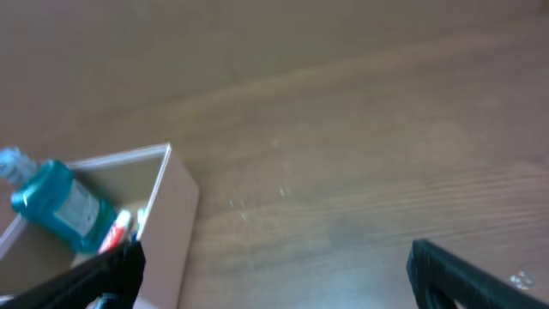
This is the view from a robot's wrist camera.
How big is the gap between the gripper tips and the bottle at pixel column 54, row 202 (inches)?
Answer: 14.5 in
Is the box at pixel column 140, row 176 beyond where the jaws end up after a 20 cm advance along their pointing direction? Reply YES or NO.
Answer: YES
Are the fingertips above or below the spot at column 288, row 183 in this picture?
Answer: below
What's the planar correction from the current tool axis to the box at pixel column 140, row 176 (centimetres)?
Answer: left: 19.7 cm; down: 13.1 cm
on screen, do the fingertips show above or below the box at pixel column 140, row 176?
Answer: below
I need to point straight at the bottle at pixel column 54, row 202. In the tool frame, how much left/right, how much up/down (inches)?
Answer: left: 10.7 in; down: 5.0 in
